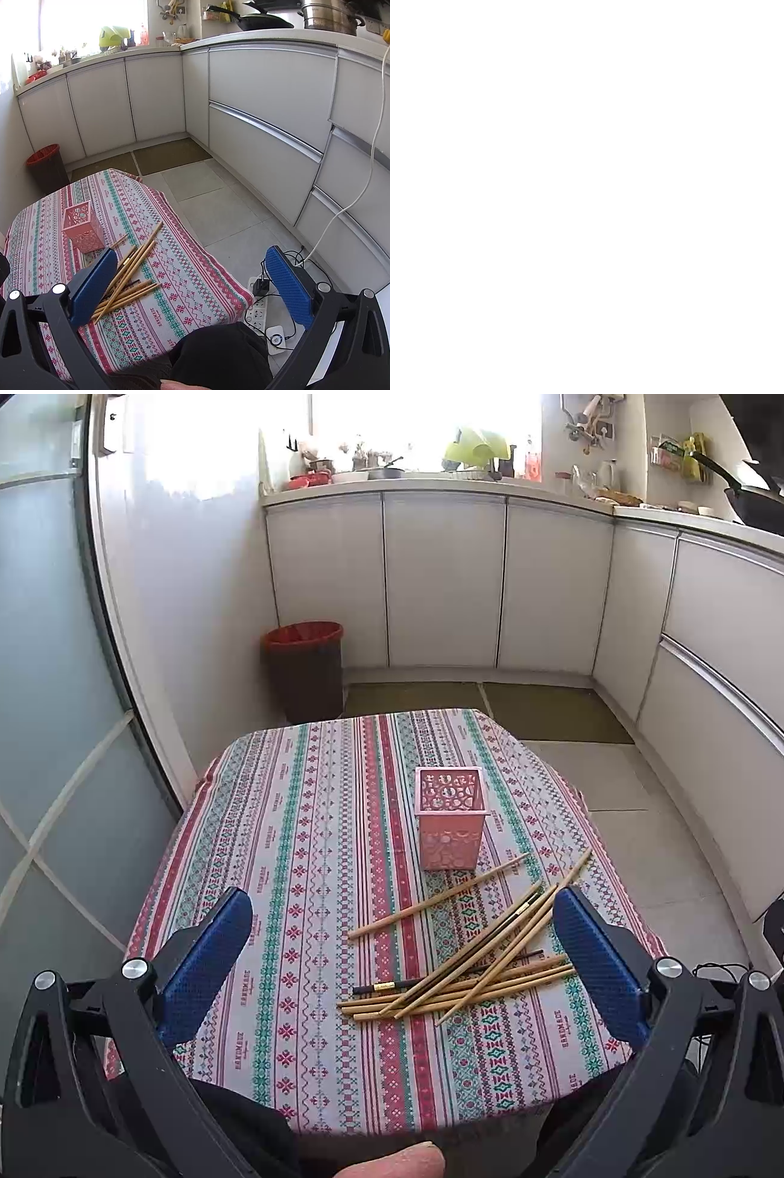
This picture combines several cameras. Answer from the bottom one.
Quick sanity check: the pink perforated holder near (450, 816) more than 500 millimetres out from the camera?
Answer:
no
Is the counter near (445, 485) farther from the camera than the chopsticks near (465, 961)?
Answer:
yes
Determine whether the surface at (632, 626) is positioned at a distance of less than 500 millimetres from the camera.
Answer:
no
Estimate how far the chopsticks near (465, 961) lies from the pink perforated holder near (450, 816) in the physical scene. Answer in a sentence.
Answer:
That's roughly 150 millimetres.
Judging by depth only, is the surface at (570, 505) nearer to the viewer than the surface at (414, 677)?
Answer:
yes
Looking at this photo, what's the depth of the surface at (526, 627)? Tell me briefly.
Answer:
1206 millimetres.
